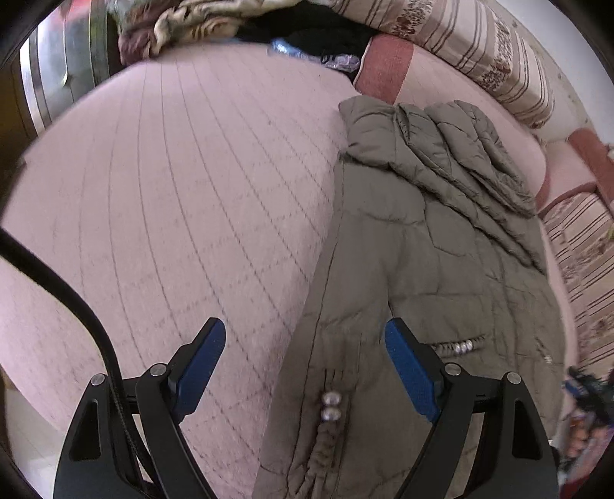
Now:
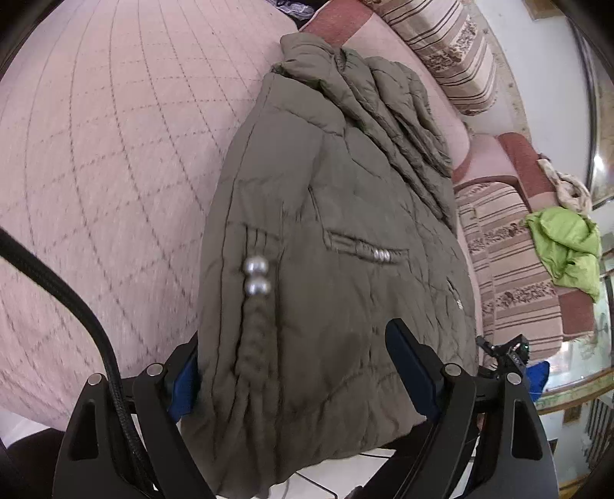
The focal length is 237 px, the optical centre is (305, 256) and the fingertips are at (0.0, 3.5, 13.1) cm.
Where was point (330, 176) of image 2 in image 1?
[413, 282]
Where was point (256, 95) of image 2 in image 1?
[331, 195]
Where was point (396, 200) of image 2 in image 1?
[481, 274]
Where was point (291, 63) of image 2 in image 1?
[356, 147]
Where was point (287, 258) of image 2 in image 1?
[361, 385]
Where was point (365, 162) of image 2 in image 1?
[449, 244]
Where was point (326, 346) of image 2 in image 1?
[385, 452]
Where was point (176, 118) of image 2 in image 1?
[257, 249]
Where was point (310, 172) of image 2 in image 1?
[389, 287]
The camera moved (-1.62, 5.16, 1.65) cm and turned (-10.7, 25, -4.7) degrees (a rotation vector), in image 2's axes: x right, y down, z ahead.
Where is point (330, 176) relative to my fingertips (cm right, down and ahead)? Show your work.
Match in image 1: (413, 282)
Lens distortion: too large to triangulate
Estimated depth ≈ 16.4 cm
Right of the camera ≈ 1.8 cm
Down from the camera ≈ -5.8 cm
From the fingertips = (right, down, depth) - fingertips = (1.8, -5.8, 16.4) - (0.0, 3.5, 13.1) = (1.8, -9.3, 3.3) cm
Between the fingers? no
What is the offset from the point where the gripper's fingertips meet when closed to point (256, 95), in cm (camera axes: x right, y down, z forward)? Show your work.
Match in image 1: (331, 195)
Lens distortion: too large to triangulate
Estimated depth ≈ 18.9 cm
Right of the camera ≈ -4.8 cm
Down from the camera ≈ -15.8 cm
From the fingertips = (right, down, depth) - fingertips = (-4.8, -15.8, 18.9) - (0.0, 3.5, 13.1) = (-4.8, -19.3, 5.8) cm
Between the fingers? no
